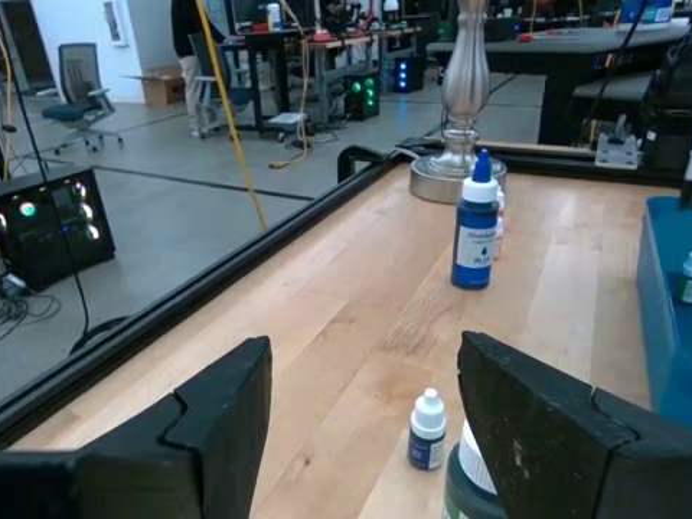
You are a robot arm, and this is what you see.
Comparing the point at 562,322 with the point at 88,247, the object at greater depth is the point at 88,247.
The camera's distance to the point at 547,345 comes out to 1.1 ft.
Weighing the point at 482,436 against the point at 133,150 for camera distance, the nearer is the point at 482,436.
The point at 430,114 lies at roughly 12.1 ft from the camera.
